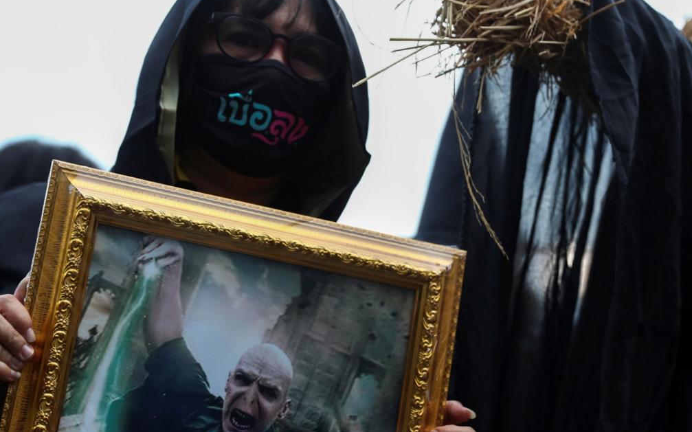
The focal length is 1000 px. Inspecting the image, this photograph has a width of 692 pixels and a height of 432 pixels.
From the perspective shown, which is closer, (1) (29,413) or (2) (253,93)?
(1) (29,413)

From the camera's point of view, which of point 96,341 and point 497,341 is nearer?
point 96,341

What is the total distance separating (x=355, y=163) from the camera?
2.69 metres

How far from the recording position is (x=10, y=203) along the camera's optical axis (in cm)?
261

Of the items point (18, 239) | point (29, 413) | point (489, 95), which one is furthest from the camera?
point (489, 95)

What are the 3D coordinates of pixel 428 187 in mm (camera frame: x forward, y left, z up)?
(3351, -277, 94)

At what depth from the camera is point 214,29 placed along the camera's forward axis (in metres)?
2.59

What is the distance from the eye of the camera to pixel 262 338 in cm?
195

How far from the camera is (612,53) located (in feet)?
7.71

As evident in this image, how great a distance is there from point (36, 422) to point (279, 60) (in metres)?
1.12

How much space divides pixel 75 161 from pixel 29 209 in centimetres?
99

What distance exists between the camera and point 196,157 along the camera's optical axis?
2581mm

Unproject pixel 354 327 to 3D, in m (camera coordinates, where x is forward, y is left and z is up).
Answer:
(1.97, -0.02, -0.22)

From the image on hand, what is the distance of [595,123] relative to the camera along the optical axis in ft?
9.63

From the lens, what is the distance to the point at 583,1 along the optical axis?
7.76 feet

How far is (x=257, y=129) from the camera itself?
2.48 metres

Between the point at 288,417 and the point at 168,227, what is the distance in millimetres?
435

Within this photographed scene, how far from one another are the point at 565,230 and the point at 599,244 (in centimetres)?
12

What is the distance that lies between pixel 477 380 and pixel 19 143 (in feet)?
5.86

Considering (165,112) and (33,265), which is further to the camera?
(165,112)

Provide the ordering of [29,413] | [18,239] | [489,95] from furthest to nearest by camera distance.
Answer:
[489,95] → [18,239] → [29,413]

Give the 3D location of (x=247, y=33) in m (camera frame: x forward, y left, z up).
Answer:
(2.57, 0.25, 0.47)

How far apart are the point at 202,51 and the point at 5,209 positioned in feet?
2.14
